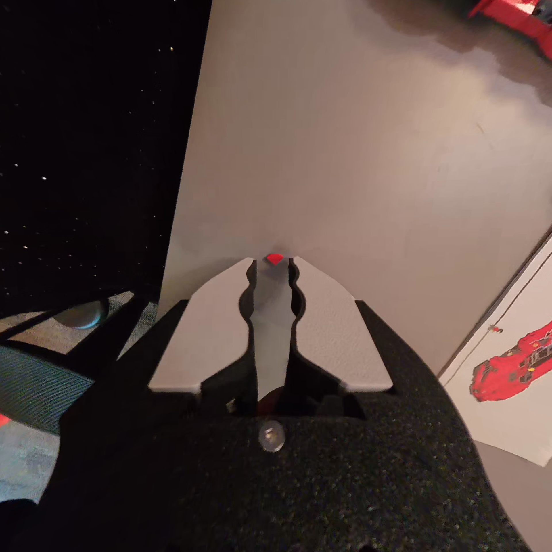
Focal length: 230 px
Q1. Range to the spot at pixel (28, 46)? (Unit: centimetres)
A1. 10.4 cm

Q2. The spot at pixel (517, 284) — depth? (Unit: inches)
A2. 5.9 in

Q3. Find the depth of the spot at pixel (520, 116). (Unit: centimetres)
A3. 12.3 cm

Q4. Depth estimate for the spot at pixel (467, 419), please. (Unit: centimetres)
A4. 18.8 cm

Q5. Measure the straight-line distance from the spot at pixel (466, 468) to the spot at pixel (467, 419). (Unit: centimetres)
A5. 19.5 cm

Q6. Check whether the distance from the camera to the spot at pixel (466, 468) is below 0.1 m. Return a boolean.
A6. True

